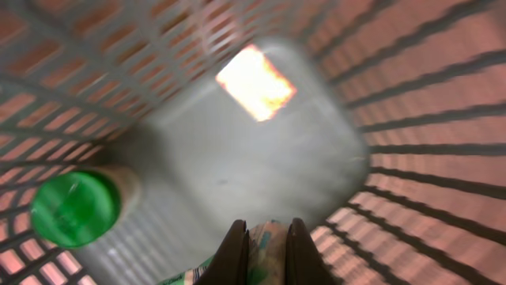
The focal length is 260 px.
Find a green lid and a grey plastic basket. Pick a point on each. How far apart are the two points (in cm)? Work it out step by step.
Green lid: pixel (75, 207), depth ≈ 22.4 cm
Grey plastic basket: pixel (411, 119), depth ≈ 24.5 cm
Offset across the image ≈ 31.9 cm
Depth offset = 24.5 - 22.4 = 2.1 cm
Total distance = sqrt(offset across the image^2 + depth offset^2) = sqrt(31.9^2 + 2.1^2) = 32.0 cm
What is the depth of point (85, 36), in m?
0.13
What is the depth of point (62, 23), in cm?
11.5
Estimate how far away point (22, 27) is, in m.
0.11
